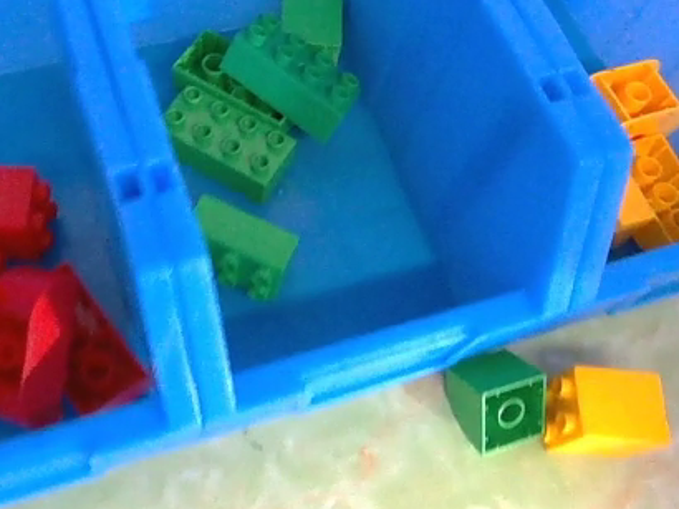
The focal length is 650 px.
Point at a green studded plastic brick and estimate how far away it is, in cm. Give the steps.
Pixel: (497, 392)
Edge pixels: (455, 415), (545, 382)
Size in the image = √((545 − 455)² + (415 − 382)²) = 96 px
True size ≈ 4.1 cm
Distance from the camera = focal length × true size ÷ size in the image = 650 × 4.1 ÷ 96 = 27.8 cm
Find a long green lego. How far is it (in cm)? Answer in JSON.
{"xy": [199, 68], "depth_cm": 34.0}
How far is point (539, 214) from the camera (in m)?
0.244
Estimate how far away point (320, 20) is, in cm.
33.6
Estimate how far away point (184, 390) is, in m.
0.219
